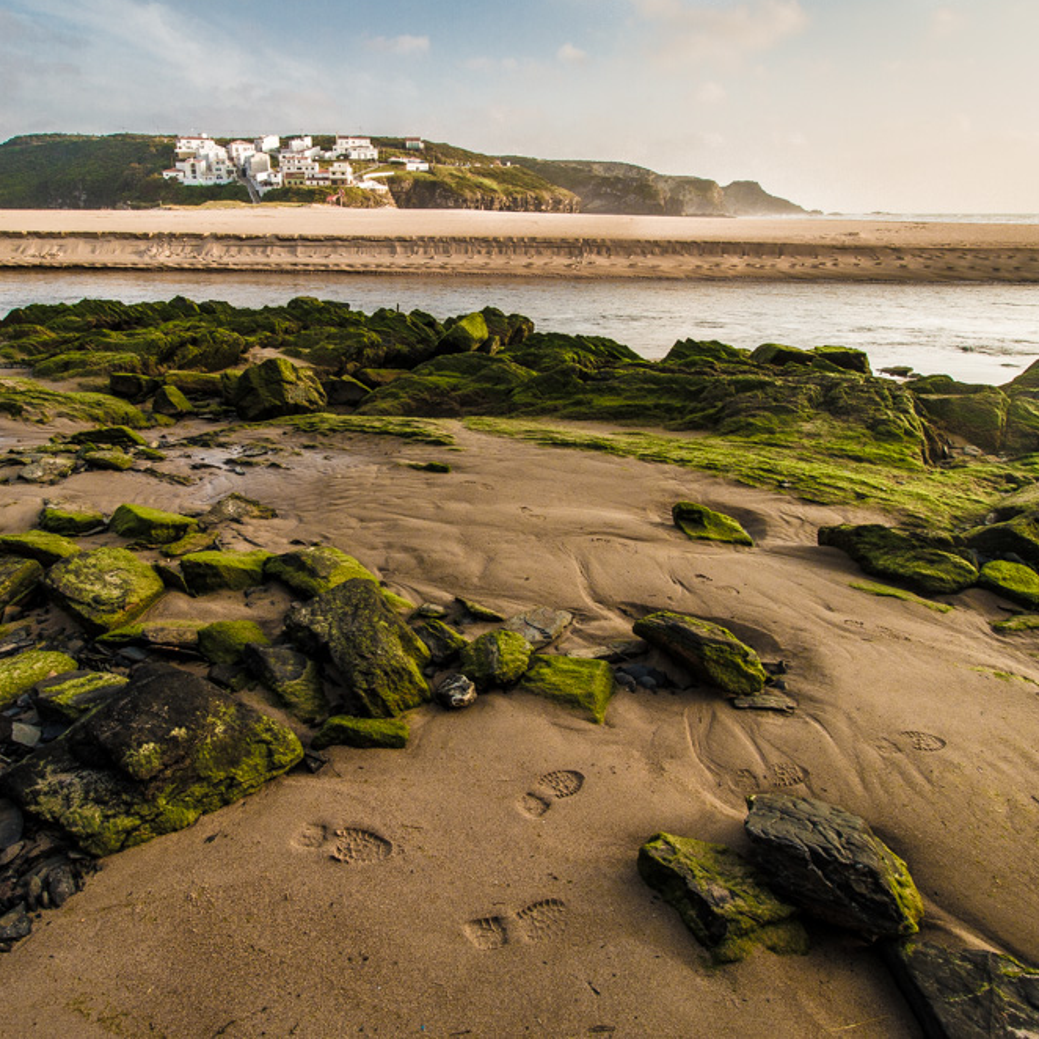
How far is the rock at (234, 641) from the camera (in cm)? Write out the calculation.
Edges: (198, 641), (268, 641)
Real size ≈ 38.9 cm
Apparent size = 268 − 198 = 70 px
Focal length ≈ 680 px
Depth = focal length × real size / apparent size = 680 × 38.9 / 70 = 377.9 cm
